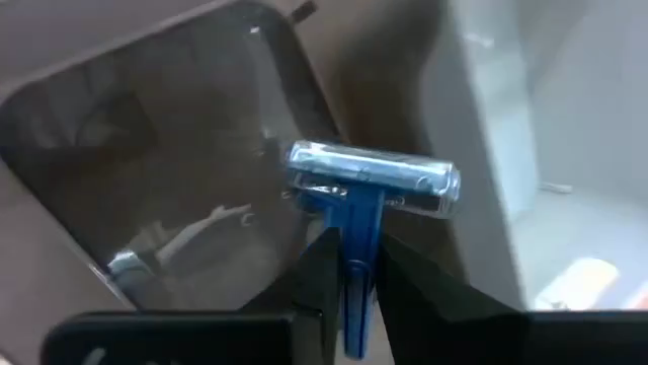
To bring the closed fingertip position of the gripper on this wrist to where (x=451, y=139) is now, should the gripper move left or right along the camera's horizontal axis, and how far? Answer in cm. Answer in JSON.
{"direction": "right", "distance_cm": 6.5}

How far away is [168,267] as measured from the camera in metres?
0.142

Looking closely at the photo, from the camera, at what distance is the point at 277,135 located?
151 mm

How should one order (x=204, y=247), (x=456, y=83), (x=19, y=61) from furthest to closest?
(x=456, y=83) > (x=204, y=247) > (x=19, y=61)

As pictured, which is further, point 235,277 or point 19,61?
point 235,277

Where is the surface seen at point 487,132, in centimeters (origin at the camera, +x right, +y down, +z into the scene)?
(10.3, -3.5, 21.0)

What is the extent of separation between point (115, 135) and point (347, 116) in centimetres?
10.1

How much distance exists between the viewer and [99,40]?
0.116 meters

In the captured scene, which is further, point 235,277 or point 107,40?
point 235,277

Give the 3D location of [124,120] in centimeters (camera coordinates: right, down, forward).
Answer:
(-7.7, -2.5, 12.4)

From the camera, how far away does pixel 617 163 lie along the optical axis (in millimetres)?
200

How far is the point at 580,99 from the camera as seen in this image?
0.199 meters

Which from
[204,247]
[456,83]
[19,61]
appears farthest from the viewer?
[456,83]

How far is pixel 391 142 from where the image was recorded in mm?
178

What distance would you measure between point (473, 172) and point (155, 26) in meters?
0.188

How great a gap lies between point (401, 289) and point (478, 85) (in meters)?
0.167

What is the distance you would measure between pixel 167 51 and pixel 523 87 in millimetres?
213

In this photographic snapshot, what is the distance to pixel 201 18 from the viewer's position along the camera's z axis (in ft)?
0.423

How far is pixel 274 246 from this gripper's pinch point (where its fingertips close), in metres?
0.064

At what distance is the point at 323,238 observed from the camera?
0.097 metres

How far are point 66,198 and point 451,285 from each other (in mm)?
135

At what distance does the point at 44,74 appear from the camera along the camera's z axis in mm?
112

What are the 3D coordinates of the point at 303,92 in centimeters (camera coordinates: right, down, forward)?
(-1.1, -4.3, 15.2)

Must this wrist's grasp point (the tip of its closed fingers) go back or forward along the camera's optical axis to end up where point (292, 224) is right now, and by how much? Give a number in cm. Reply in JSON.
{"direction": "forward", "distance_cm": 5.3}

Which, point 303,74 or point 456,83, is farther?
point 456,83

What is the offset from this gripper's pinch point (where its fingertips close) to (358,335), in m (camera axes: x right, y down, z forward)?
(-0.001, 0.024, -0.015)

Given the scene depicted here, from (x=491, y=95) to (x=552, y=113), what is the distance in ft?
0.164
